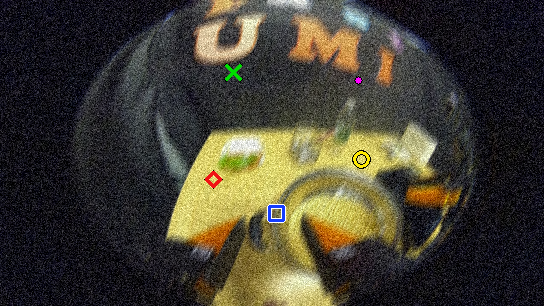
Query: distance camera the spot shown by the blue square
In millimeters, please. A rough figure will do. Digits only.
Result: 202
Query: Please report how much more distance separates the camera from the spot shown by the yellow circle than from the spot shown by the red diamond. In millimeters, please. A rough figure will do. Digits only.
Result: 85
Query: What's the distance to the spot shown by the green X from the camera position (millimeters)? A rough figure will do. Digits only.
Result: 462
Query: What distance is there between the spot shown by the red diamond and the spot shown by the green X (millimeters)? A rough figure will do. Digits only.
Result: 487
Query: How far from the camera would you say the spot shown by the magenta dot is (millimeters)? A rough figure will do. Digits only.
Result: 448
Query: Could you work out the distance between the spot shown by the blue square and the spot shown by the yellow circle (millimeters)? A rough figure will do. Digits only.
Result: 414
